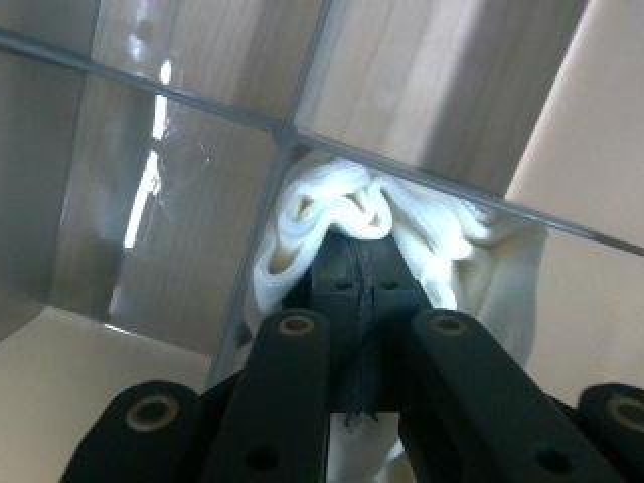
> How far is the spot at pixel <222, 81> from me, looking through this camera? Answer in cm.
10.9 cm.
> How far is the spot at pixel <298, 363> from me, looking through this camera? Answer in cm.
6.2 cm.
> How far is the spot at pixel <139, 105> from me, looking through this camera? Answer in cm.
11.0 cm.
